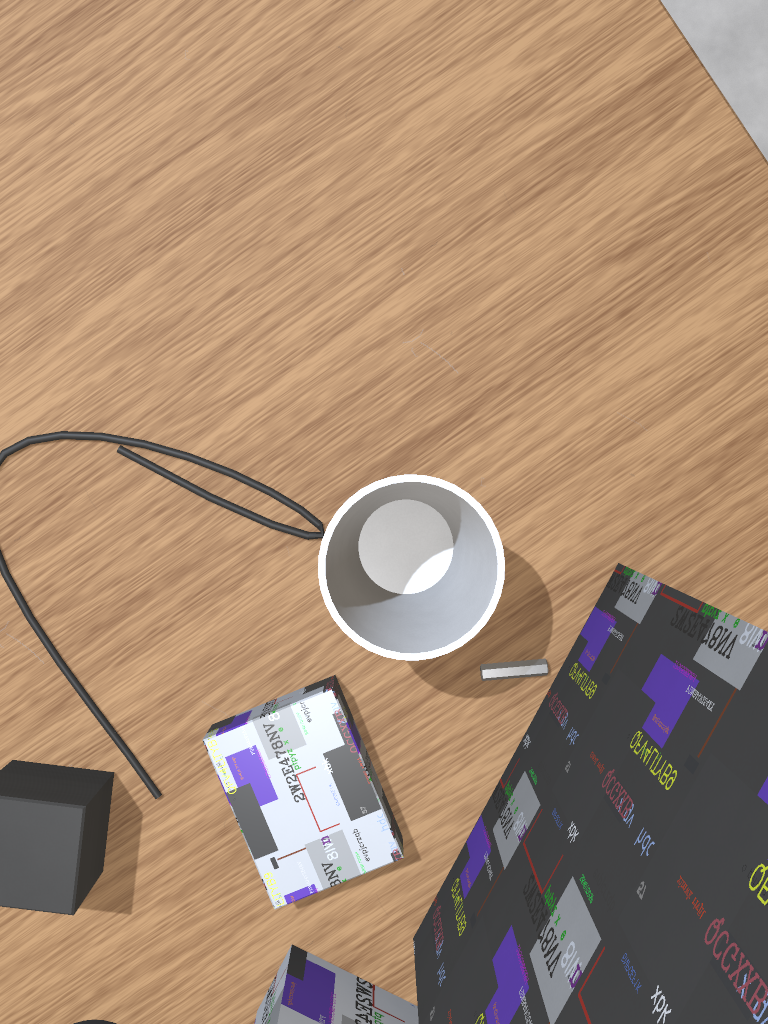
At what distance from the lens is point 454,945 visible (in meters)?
0.453

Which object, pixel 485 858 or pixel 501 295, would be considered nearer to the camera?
pixel 485 858

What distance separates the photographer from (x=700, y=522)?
0.513 m

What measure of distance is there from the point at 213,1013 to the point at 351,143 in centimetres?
44.8

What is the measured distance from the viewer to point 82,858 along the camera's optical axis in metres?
0.474

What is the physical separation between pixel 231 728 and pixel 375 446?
15.5cm

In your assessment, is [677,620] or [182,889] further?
[182,889]

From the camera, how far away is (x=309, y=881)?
19.39 inches

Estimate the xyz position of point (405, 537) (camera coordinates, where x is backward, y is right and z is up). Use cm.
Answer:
(-50.8, 1.1, -1.3)

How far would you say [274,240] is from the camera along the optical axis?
50.4 cm

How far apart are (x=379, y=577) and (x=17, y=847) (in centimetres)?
21.0

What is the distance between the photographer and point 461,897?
1.572 feet

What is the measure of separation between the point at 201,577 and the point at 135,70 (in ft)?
0.827

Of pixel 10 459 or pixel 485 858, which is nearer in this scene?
pixel 485 858

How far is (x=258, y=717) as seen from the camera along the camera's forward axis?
48.9cm

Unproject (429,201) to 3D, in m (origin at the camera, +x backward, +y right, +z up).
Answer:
(-0.503, 0.023, 0.154)

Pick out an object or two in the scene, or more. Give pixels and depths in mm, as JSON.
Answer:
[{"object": "block", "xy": [51, 834], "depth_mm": 468}]

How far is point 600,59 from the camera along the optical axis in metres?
0.499
